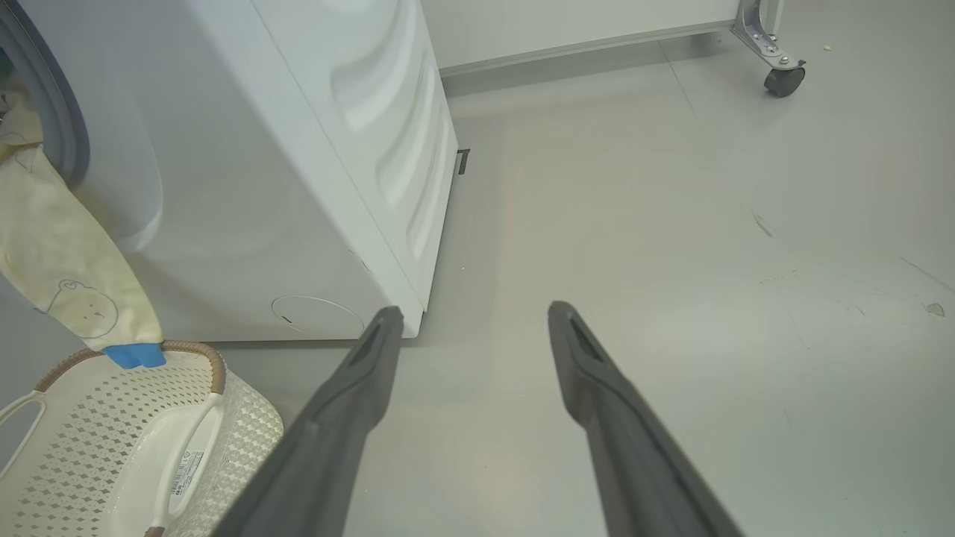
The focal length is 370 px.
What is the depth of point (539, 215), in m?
0.598
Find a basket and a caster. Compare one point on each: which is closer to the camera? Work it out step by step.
Basket: pixel (151, 441), depth ≈ 48.3 cm
Caster: pixel (784, 80), depth ≈ 63.7 cm
Comparison: 48.3 < 63.7
Closer to the camera: basket
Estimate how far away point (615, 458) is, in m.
0.066
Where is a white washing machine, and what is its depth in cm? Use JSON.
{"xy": [250, 140], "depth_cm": 24.3}
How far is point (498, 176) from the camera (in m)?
0.680
